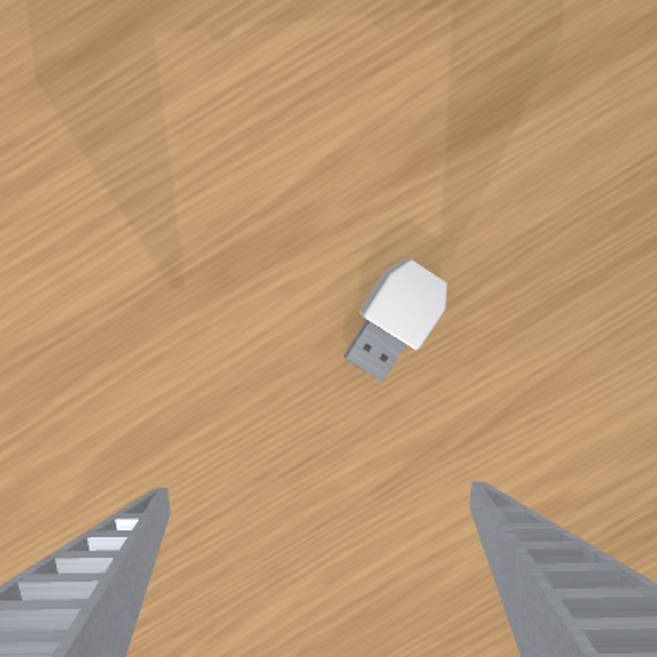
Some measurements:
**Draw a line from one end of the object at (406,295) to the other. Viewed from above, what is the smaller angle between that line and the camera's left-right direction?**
57°

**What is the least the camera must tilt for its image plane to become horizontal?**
11°

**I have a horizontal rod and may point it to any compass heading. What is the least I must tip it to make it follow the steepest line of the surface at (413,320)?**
0°

